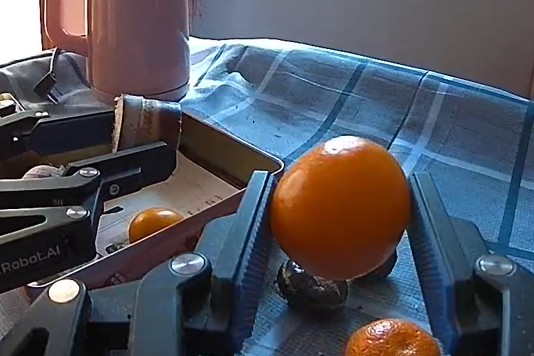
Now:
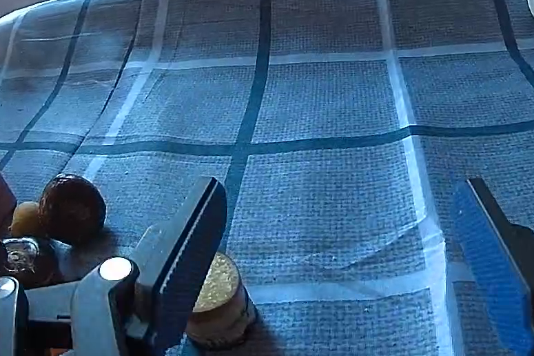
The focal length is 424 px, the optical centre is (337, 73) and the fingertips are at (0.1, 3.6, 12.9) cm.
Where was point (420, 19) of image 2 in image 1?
out of view
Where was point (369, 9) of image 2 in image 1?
out of view
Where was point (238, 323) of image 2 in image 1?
out of view
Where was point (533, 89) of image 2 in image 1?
out of view
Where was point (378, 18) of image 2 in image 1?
out of view
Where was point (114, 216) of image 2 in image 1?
[398, 269]
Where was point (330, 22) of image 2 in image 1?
out of view
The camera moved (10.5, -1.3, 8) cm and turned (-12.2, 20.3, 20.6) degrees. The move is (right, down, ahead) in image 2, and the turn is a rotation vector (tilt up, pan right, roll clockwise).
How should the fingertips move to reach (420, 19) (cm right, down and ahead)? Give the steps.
Same point in image 1: out of view, so can't triangulate
Depth by eye ≈ 35.8 cm
Right of the camera ≈ 7.2 cm
Down from the camera ≈ -4.6 cm
Offset = (right, down, depth) - fingertips = (7.2, -4.6, 35.8) - (0.1, 3.6, 12.9) = (7.1, -8.2, 22.9) cm
If I closed now, would that point be between the fingertips? no
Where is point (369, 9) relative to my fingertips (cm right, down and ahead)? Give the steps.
Same point in image 1: out of view, so can't triangulate
Depth by eye ≈ 36.5 cm
Right of the camera = (x - centre x) × depth / focal length = (369 - 337) × 36.5 / 424 = 2.8 cm
Down from the camera = (y - centre y) × depth / focal length = (9 - 73) × 36.5 / 424 = -5.5 cm
Offset = (right, down, depth) - fingertips = (2.8, -5.5, 36.5) - (0.1, 3.6, 12.9) = (2.7, -9.1, 23.6) cm
If I closed now, would that point be between the fingertips? no
